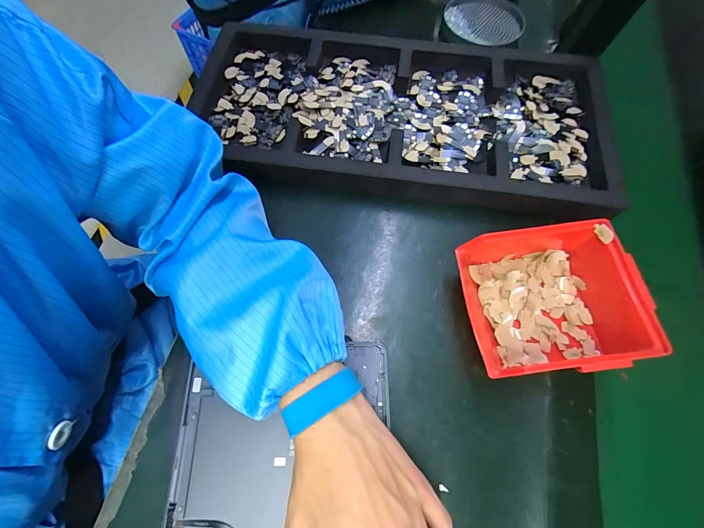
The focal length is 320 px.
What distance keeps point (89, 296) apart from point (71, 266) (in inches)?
1.58

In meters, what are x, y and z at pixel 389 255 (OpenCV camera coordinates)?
(0.040, -0.009, 0.346)

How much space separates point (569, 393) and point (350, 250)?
0.245 m

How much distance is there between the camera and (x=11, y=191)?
18.4 centimetres

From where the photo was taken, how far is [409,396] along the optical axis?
0.961 ft

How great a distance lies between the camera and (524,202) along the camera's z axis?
0.341 meters

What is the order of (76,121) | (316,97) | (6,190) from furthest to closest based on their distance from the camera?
1. (316,97)
2. (76,121)
3. (6,190)

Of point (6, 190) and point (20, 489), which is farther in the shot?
point (20, 489)

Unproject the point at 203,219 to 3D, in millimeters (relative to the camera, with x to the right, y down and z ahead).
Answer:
(-125, -37, 271)

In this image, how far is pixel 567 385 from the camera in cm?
29.7

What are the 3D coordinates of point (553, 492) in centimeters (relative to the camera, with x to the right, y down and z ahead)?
(16.7, 19.0, 27.0)

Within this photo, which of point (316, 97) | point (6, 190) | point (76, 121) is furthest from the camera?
point (316, 97)

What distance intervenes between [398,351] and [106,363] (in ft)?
0.930

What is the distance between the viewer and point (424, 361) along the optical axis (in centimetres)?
30.5

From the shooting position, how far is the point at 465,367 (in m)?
0.305

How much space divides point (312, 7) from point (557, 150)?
42.6cm

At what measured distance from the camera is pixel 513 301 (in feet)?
1.050

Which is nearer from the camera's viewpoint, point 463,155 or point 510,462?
point 510,462

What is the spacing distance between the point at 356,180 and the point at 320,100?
123 mm

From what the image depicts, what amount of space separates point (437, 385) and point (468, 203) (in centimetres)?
19.3

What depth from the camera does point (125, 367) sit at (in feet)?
1.298

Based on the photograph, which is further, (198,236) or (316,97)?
(316,97)

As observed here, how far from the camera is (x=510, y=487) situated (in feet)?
0.890
